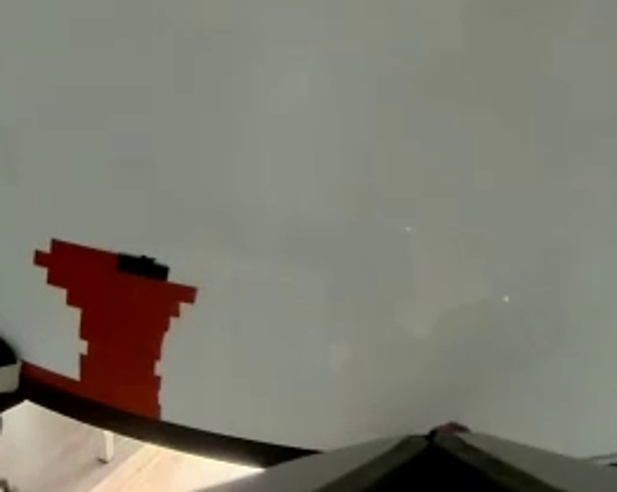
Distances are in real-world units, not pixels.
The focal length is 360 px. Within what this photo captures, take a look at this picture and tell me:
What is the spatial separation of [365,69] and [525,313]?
0.19m

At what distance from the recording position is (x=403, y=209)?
0.687 feet

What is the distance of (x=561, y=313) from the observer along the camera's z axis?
196mm

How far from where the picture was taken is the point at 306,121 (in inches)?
8.51

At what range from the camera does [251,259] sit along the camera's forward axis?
223 mm

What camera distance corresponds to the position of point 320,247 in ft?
0.71

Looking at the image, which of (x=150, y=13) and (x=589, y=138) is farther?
(x=150, y=13)

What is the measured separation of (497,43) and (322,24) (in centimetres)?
11.5

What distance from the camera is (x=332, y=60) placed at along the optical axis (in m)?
0.21

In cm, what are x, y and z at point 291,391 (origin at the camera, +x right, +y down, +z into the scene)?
(-1.3, 9.2, 22.3)

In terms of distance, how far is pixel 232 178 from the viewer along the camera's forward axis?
223 millimetres

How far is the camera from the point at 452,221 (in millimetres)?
205

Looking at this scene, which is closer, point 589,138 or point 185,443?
point 589,138

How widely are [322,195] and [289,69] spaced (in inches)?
3.21

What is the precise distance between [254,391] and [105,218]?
0.15 meters

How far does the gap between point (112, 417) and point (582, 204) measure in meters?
0.36

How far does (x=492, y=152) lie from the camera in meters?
0.20

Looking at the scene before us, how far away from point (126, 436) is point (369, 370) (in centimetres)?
17.9

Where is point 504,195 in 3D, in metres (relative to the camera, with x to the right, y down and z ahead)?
(0.121, -0.034, 0.200)

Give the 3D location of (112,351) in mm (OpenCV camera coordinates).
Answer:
(-135, 68, 238)
